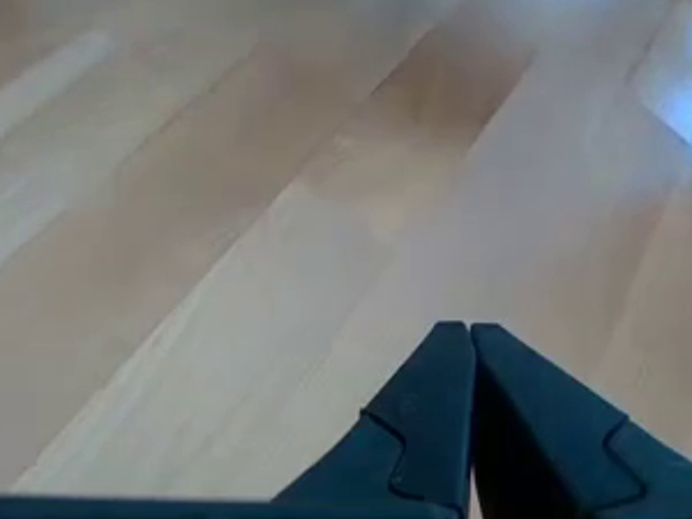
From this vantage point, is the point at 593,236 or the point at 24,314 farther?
the point at 593,236

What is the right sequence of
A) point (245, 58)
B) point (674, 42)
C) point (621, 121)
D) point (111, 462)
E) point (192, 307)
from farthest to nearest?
point (674, 42) → point (621, 121) → point (245, 58) → point (192, 307) → point (111, 462)

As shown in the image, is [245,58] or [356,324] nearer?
[356,324]

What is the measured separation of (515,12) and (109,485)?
11.28 inches

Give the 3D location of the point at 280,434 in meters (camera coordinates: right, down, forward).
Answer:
(-0.020, 0.055, 0.240)

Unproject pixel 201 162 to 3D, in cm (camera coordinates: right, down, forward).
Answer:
(-5.1, -3.5, 26.9)

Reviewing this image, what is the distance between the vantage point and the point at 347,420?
249 millimetres

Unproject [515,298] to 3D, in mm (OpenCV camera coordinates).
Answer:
(68, 15, 295)

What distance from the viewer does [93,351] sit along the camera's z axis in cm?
22.9

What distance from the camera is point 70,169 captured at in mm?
250

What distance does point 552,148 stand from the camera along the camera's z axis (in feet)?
1.107

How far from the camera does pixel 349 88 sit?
308 mm

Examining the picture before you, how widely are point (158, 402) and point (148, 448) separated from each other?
0.045 feet

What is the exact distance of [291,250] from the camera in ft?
0.878

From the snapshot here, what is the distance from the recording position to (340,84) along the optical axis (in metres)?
0.307

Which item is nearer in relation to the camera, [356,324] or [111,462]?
[111,462]

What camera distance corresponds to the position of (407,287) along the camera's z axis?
0.279 metres

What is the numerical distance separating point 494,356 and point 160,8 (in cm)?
24.5

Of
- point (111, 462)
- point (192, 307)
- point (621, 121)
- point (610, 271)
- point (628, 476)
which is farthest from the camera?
point (621, 121)

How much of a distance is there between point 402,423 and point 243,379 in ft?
0.574

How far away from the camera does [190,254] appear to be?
253 millimetres

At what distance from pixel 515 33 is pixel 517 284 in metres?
0.139

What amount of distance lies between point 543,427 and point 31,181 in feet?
0.701
